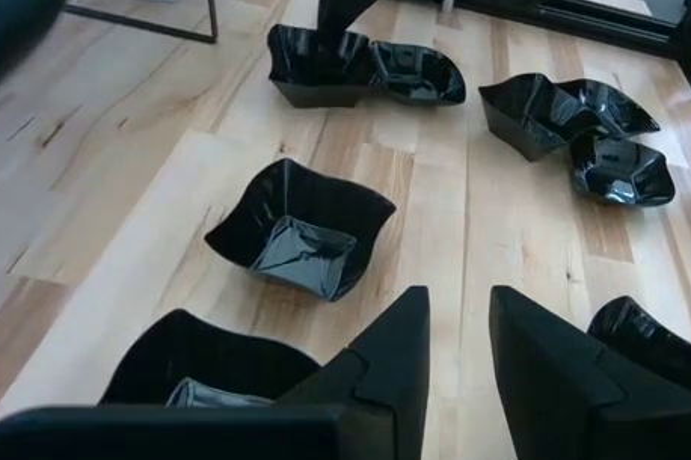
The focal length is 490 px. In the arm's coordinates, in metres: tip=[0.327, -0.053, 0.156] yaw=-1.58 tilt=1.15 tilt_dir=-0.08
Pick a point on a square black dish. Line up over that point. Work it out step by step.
Square black dish: at (302, 226)
Where the gripper would land: below the picture
Gap right in the picture ≈ -0.068 m
Gap up in the picture ≈ 0.170 m
Picture right, in the arm's axes = (cos(yaw), sin(yaw)) = (cos(-1.58), sin(-1.58)) = (-0.009, -1.000)
Picture up, in the arm's axes = (-sin(yaw), cos(yaw)) = (1.000, -0.009)
Move = gap right × picture right + gap up × picture up = -0.068 × (-0.009, -1.000) + 0.170 × (1.000, -0.009) = (0.171, 0.066) m
New position = tip + move = (0.327, -0.053) + (0.171, 0.066) = (0.498, 0.013) m
Length of the move = √(0.171² + 0.066²) = 0.183 m
Lined up before moving (within 0.02 m)? 0.183 ≥ 0.02, so no
